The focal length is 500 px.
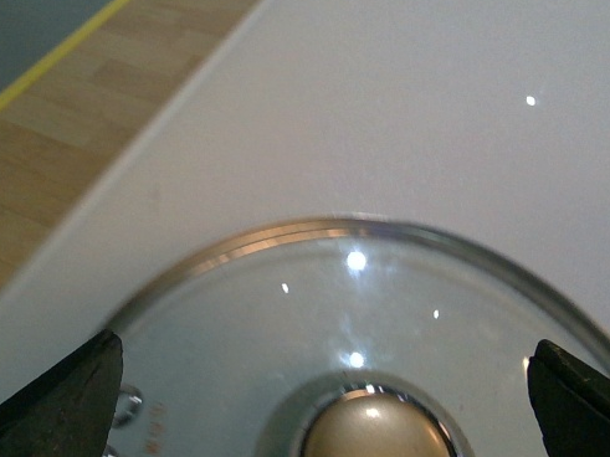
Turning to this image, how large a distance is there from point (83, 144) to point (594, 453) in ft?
4.160

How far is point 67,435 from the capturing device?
7.6 centimetres

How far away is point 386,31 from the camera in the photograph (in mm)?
369

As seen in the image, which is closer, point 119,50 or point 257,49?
point 257,49

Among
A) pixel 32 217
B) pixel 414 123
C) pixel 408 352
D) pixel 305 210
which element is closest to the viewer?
pixel 408 352

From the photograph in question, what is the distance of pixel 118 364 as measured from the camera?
0.320 ft

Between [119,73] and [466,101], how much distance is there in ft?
4.081

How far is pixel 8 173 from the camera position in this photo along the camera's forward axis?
112.5 centimetres

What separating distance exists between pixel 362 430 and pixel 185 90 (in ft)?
0.856

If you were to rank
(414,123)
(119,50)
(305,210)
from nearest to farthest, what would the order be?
(305,210) < (414,123) < (119,50)

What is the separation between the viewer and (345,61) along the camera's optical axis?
344 mm

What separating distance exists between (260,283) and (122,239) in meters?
0.075

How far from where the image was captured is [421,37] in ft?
1.196

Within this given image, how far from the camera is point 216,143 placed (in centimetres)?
28.8

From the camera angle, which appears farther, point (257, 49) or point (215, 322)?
point (257, 49)

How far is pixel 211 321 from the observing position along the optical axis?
0.703 ft

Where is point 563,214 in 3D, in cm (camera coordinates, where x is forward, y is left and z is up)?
(26.0, -13.2, 0.7)

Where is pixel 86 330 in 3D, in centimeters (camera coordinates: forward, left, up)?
(21.1, 9.6, -4.5)

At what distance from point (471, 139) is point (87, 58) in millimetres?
1372

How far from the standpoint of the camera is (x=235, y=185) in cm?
26.8

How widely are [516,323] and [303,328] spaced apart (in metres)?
0.092

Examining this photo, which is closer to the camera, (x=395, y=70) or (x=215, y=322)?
(x=215, y=322)

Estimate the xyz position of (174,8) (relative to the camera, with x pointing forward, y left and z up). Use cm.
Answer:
(156.4, 41.3, 69.6)
